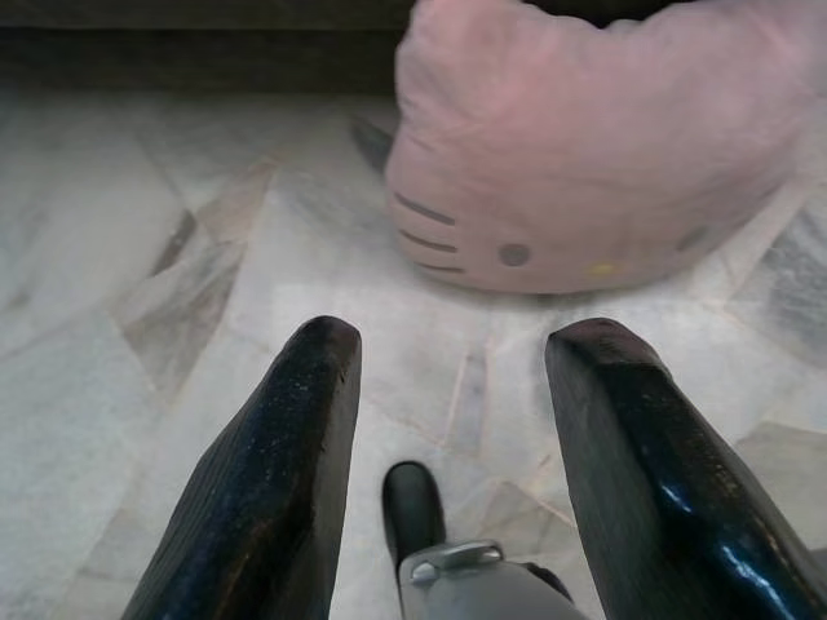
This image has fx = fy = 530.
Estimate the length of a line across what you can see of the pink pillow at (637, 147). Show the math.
Physical size ≈ 36.3 cm
Endpoints: (393, 147), (795, 147)
Size in pixels = 795 - 393 = 402 px
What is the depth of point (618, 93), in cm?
40.9
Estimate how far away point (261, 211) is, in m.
0.735
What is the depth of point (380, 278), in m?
0.683
